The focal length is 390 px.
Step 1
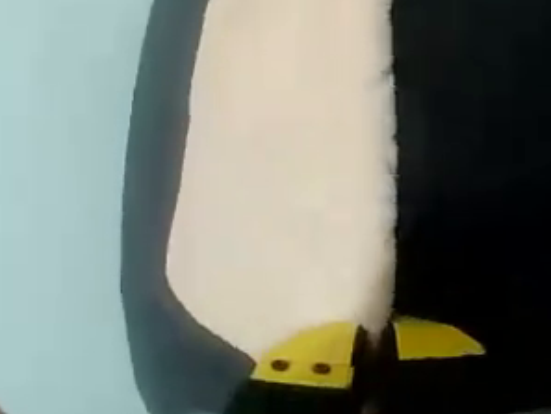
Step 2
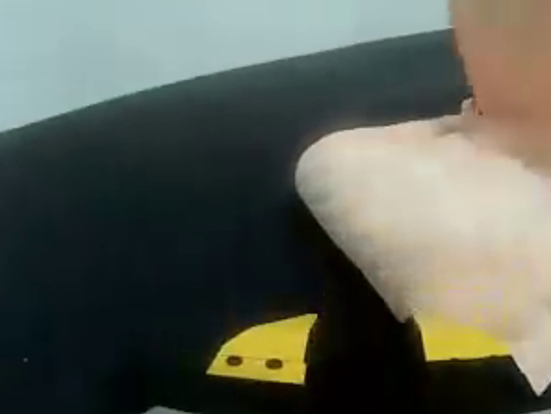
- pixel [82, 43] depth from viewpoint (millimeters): 397
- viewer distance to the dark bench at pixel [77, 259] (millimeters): 212
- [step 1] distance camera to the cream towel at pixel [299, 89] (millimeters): 147
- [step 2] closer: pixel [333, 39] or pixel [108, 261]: pixel [108, 261]
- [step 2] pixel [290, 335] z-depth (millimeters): 108
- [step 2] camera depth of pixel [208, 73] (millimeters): 487
